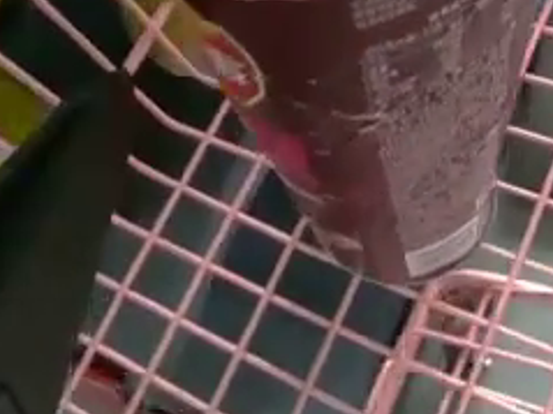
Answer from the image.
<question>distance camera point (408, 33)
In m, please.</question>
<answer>Roughly 0.104 meters</answer>
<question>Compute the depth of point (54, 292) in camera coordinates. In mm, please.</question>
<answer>Roughly 93 millimeters</answer>
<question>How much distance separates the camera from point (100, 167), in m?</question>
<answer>Roughly 0.106 meters</answer>
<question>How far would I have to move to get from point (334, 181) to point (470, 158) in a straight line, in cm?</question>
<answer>Roughly 3.2 centimeters</answer>
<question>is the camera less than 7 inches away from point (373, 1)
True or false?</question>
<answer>True</answer>
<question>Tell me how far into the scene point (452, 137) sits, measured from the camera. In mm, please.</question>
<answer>Roughly 147 millimeters</answer>
